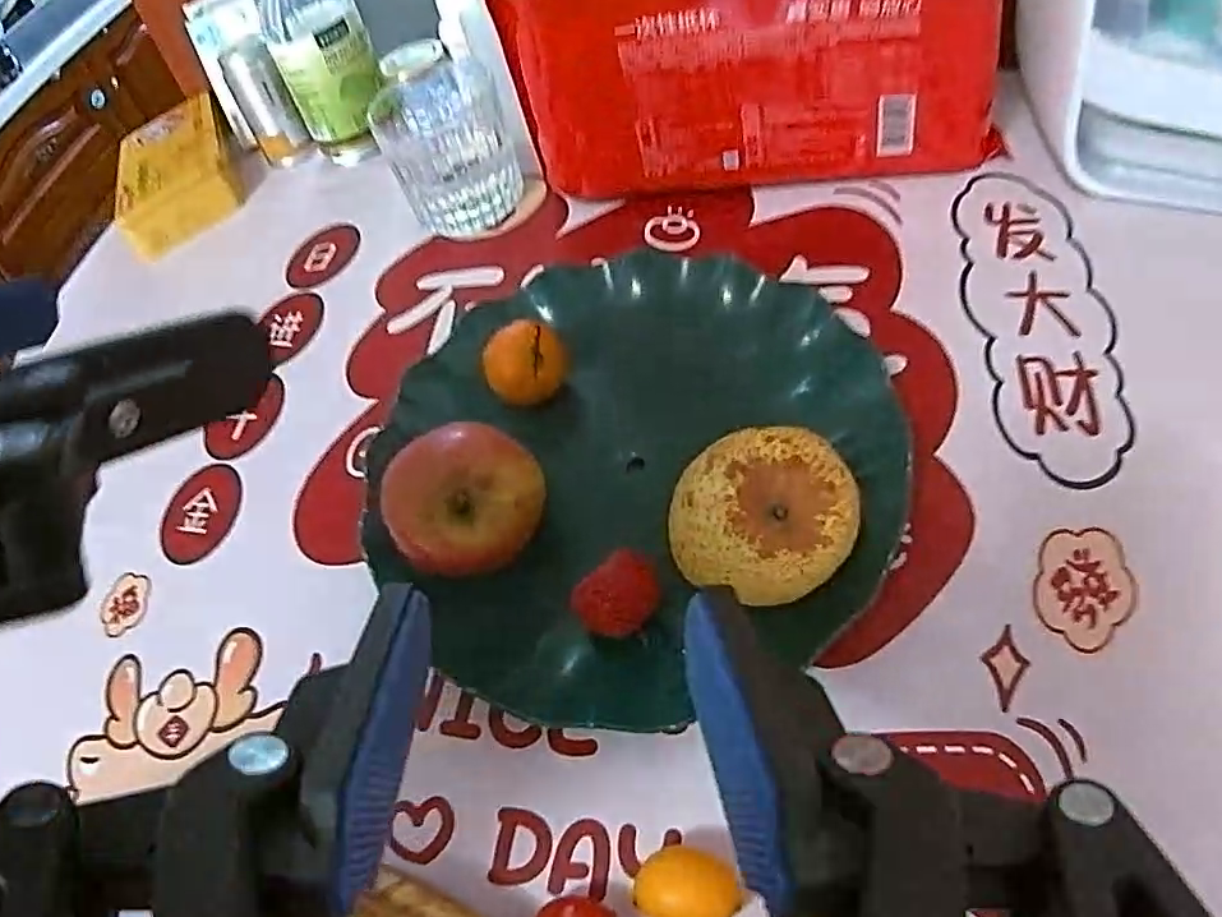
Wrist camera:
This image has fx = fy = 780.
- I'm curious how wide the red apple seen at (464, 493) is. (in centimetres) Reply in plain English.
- For the red apple seen at (464, 493), the width is 6.6 cm.
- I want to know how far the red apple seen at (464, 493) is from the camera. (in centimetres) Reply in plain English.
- In this image, the depth of the red apple seen at (464, 493) is roughly 30.1 cm.
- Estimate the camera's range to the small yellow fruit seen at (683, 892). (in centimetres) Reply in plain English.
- The small yellow fruit seen at (683, 892) has a depth from the camera of 21.8 cm.
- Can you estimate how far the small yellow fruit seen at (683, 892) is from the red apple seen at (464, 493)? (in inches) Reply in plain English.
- The actual distance between the red apple seen at (464, 493) and the small yellow fruit seen at (683, 892) is close to 6.7 in.
